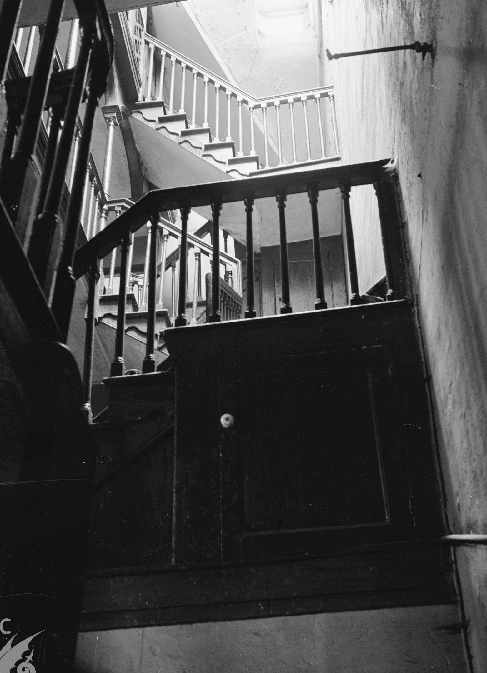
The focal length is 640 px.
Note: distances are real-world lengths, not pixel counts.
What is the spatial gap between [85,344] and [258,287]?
4.37 meters

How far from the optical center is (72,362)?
6.82ft

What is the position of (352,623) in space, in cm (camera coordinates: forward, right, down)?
(197, 33, 88)

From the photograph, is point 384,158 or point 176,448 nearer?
point 176,448

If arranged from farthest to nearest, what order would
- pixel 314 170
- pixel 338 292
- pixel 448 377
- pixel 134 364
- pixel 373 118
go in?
pixel 338 292, pixel 134 364, pixel 373 118, pixel 314 170, pixel 448 377

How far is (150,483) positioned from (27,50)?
147 inches

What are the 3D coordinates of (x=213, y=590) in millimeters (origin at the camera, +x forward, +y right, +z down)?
(2114, -99, 831)

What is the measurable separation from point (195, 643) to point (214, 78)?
22.8 ft

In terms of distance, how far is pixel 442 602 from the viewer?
1.95m

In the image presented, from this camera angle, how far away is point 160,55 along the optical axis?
7.67 meters

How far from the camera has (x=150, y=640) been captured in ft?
6.86

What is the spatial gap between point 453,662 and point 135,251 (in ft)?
21.2

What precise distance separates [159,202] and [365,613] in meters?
1.95

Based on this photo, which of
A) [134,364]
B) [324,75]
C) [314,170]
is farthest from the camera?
[324,75]

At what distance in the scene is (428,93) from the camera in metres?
2.00

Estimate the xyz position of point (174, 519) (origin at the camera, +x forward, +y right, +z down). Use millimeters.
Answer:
(2269, -243, 643)

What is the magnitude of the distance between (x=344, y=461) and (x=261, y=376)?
0.45 m

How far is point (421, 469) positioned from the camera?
85.6 inches

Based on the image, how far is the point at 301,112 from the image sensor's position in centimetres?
879

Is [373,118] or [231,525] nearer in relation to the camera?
[231,525]

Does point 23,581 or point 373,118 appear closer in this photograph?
point 23,581

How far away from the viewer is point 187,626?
2.08 meters

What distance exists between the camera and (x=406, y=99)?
2431 millimetres
